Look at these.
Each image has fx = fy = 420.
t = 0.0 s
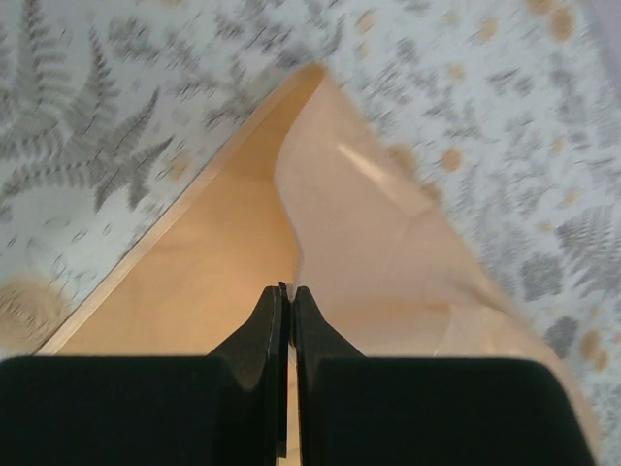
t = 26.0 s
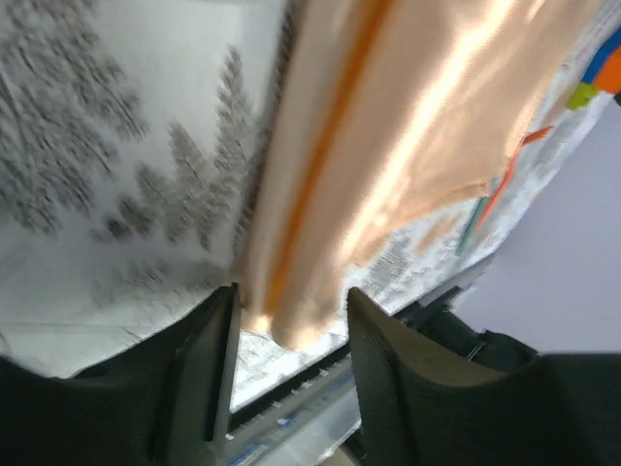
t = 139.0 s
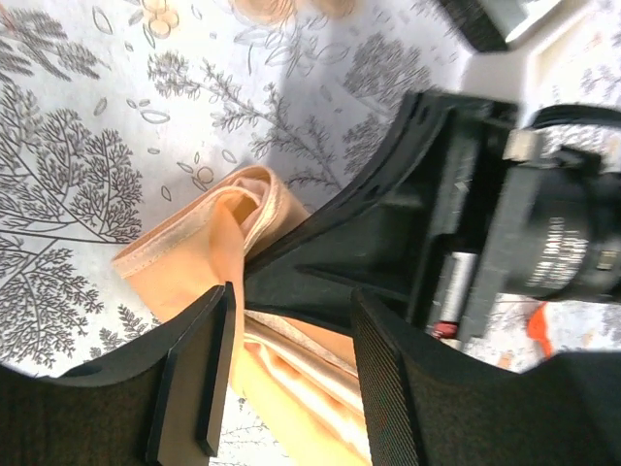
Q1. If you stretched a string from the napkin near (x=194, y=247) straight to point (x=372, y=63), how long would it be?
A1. About 140 mm.

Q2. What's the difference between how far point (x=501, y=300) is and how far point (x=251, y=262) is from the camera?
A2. 146 mm more distance.

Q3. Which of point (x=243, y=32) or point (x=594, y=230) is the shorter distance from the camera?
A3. Point (x=594, y=230).

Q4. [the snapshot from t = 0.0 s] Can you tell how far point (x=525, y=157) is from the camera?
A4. Looks like 384 mm.

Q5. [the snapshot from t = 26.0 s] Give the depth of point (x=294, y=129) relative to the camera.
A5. That's 110 mm.

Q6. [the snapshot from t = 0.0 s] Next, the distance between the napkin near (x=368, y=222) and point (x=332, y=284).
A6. My estimate is 52 mm.

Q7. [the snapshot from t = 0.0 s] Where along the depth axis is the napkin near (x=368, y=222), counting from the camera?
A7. Looks like 310 mm.

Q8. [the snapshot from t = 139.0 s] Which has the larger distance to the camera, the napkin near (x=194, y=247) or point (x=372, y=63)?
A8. My answer is point (x=372, y=63).

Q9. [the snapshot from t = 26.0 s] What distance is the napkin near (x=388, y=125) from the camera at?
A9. I'd estimate 107 mm.

